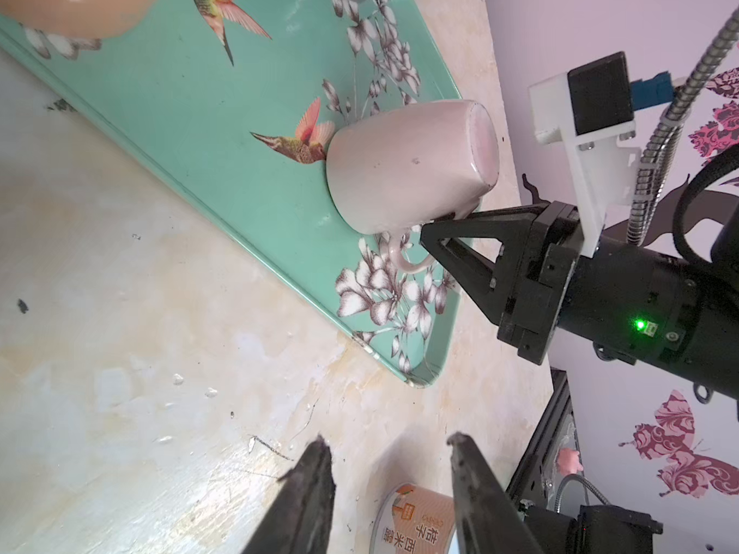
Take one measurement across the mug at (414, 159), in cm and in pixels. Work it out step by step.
Physical span ≈ 11.2 cm
Edges: (356, 230), (464, 100)
Span in the image = √((464 − 356)² + (230 − 100)²) = 169 px
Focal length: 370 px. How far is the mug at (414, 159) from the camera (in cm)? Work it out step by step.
Depth = focal length × physical span ÷ span in the image = 370 × 11.2 ÷ 169 = 24.5 cm
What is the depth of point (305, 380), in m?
0.239
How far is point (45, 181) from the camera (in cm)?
15.0
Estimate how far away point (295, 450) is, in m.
0.228
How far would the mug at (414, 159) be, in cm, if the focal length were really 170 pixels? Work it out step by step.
Depth = focal length × physical span ÷ span in the image = 170 × 11.2 ÷ 169 = 11.3 cm
